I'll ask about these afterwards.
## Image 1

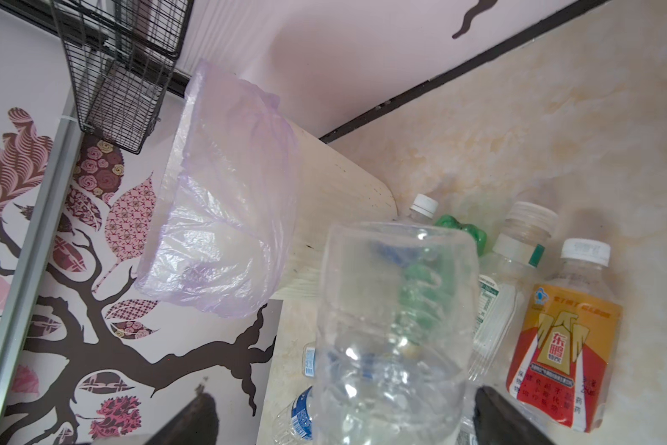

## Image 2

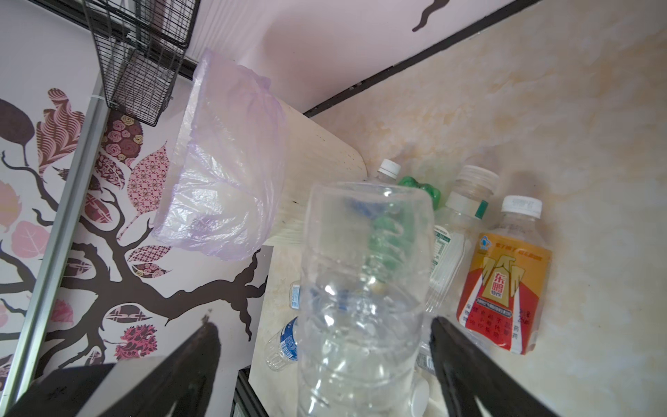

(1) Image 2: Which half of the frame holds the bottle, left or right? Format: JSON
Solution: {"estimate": "right"}
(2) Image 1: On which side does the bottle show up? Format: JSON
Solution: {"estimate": "right"}
